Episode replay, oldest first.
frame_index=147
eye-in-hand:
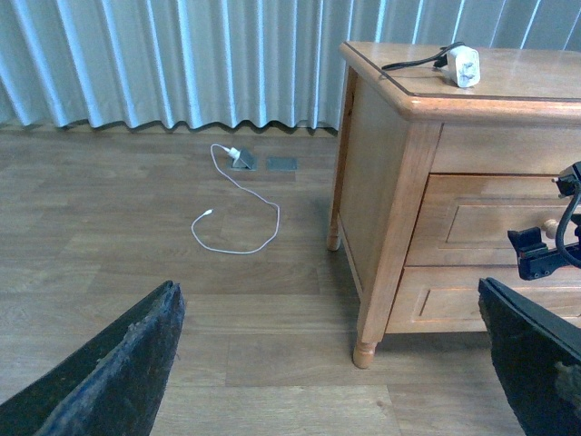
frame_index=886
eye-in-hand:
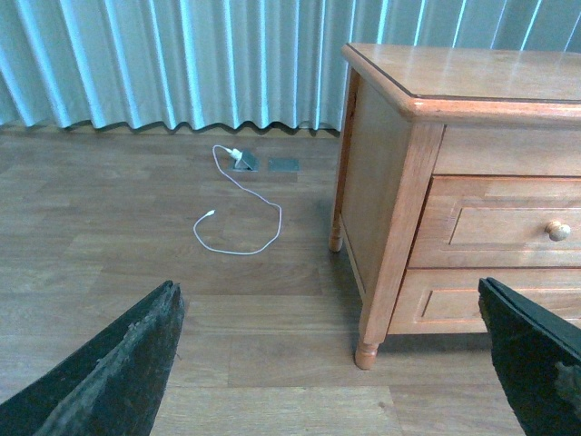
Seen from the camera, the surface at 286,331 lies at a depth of 765 mm.
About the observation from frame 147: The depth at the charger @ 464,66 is 400 mm.
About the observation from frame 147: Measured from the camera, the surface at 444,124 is 400 mm away.
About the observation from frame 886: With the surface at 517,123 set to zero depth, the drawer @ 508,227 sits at 97 mm.
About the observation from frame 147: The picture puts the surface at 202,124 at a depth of 1785 mm.
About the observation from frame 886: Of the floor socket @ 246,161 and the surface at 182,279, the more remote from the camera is the floor socket @ 246,161.
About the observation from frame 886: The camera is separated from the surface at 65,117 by 1690 mm.
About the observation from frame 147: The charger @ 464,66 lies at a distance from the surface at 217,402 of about 625 mm.
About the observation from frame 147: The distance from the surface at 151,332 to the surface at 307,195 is 1196 mm.
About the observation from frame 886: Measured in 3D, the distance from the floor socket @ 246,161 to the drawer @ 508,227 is 1124 mm.
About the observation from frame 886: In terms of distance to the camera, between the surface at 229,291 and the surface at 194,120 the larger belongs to the surface at 194,120.
